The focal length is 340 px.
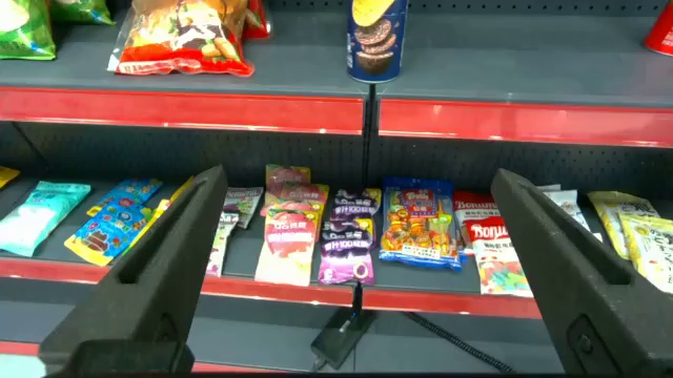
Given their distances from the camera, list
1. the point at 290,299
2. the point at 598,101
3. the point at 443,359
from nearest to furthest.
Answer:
the point at 598,101, the point at 290,299, the point at 443,359

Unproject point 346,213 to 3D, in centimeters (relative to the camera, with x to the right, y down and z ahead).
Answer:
(2.4, 4.3, 80.0)

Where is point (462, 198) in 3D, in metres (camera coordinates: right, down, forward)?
(0.304, 0.009, 0.835)

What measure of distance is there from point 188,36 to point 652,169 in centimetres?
98.9

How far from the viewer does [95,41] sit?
1.720 ft

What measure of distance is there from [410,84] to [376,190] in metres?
0.447

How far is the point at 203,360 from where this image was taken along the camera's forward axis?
982mm

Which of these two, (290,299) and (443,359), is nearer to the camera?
(290,299)

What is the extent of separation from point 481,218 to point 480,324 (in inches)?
17.51

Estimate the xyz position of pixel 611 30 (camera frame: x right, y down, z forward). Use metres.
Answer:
(0.428, -0.256, 0.536)

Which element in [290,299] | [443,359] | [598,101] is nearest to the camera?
[598,101]

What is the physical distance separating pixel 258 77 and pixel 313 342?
30.47 inches

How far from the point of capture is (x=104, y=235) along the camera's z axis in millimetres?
777

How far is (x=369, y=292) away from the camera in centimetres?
68.4

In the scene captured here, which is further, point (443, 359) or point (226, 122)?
point (443, 359)

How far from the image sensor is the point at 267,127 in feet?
1.364

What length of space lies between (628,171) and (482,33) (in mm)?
561

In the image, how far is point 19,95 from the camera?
1.430 feet

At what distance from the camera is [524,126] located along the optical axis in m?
0.384

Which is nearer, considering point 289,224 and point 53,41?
point 53,41

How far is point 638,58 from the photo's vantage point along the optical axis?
18.10 inches

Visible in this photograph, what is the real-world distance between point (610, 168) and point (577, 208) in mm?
147

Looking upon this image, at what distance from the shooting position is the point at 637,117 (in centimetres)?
37.0
